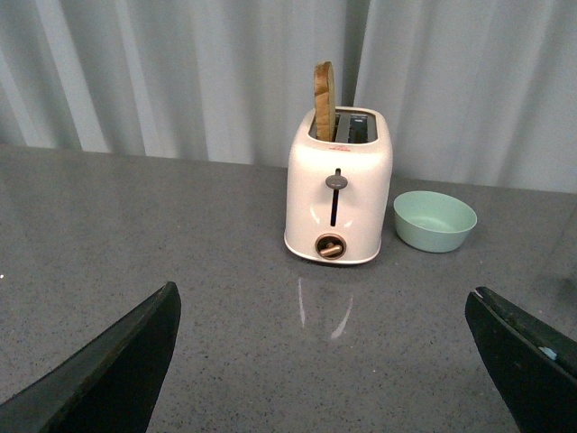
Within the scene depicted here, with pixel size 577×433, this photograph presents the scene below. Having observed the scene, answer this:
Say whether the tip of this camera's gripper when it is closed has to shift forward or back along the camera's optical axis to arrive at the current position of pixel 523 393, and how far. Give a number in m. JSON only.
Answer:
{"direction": "back", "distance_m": 0.022}

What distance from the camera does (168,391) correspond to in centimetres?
33.1

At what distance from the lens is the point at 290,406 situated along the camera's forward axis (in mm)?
320

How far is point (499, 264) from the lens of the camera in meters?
0.499

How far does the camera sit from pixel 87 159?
812 millimetres

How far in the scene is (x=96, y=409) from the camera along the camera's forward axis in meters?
0.065

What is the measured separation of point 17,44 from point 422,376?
3.061 feet

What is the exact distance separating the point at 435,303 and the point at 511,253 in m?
0.183

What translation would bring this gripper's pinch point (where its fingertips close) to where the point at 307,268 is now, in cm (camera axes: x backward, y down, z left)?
(-38.4, 4.2, -1.8)

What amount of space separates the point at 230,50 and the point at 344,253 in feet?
1.433

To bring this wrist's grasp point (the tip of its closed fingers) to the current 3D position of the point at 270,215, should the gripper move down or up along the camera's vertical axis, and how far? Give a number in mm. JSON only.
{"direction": "up", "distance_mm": 32}

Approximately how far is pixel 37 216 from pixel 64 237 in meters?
0.102

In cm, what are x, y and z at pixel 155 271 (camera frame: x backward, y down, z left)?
(-47.8, 6.6, 17.7)

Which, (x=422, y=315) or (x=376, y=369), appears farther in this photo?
(x=422, y=315)

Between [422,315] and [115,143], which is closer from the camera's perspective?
[422,315]

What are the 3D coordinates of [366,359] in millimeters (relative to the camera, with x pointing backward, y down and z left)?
(-364, 140, -79)

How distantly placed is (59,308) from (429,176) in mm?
670

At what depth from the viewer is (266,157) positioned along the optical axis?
78.5 centimetres

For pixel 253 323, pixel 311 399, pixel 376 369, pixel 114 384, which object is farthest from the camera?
pixel 253 323

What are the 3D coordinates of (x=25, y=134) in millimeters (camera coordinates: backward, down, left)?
(-829, -202, 610)

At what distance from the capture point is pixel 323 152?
0.410m

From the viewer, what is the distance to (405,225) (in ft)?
1.684

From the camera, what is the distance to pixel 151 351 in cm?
8.4

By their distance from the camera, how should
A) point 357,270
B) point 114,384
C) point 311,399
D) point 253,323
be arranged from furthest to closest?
point 357,270 → point 253,323 → point 311,399 → point 114,384

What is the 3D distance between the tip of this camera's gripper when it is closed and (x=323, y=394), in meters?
0.267

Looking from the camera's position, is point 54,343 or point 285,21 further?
point 285,21

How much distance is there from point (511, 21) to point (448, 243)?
0.370 metres
